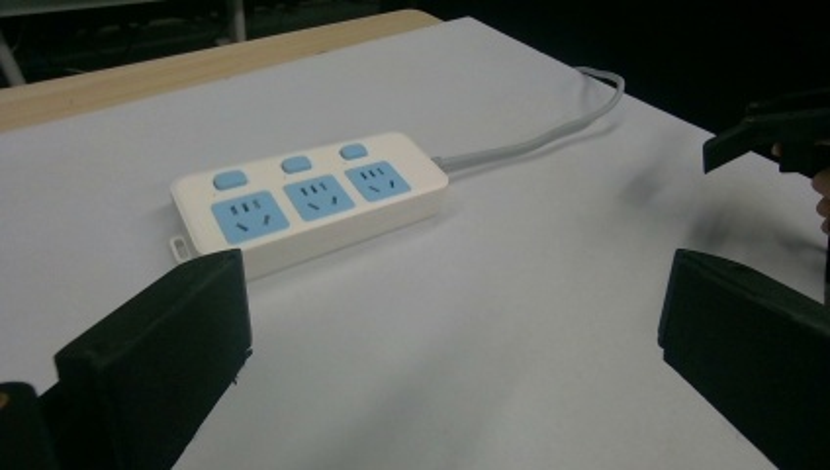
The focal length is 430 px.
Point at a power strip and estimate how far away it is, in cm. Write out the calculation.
Position in the image: (288, 206)
Edges: (189, 234), (447, 176)
Apparent size = sqrt((447 - 189)^2 + (234 - 176)^2) = 264 px
Physical size: about 16.4 cm
Distance from the camera = focal length * physical size / apparent size = 430 * 16.4 / 264 = 26.7 cm
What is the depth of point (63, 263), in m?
0.23
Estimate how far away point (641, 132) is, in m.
0.47
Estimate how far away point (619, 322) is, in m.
0.28
